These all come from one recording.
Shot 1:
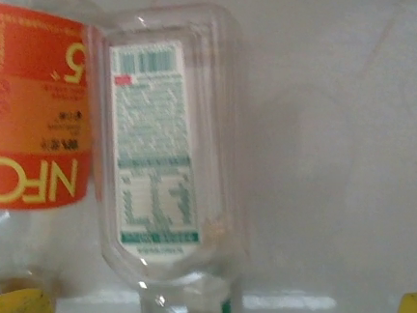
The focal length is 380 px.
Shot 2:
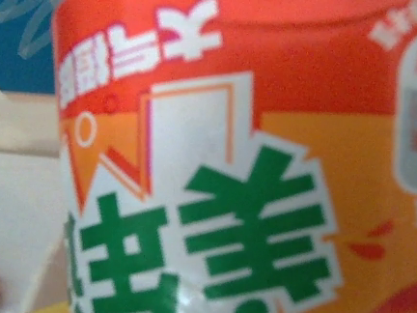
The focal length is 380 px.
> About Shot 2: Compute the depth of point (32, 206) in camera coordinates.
Approximately 0.537 meters.
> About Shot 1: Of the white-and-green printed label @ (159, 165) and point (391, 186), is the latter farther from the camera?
yep
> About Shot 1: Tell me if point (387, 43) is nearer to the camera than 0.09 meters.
nope
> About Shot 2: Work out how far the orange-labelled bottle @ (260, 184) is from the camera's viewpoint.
It's about 0.052 meters away.
